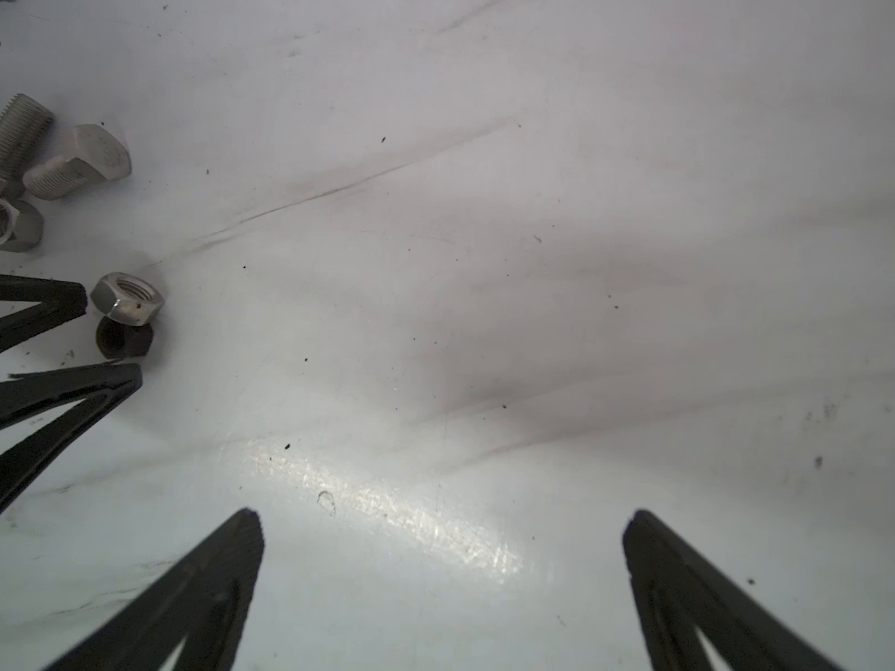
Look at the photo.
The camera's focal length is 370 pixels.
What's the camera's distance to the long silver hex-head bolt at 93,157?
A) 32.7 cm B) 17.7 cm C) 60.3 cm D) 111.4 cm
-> B) 17.7 cm
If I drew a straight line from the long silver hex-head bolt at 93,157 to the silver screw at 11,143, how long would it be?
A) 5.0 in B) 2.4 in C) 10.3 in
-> B) 2.4 in
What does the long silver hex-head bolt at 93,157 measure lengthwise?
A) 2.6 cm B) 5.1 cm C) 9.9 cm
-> B) 5.1 cm
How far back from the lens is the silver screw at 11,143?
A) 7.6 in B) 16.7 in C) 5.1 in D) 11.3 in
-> A) 7.6 in
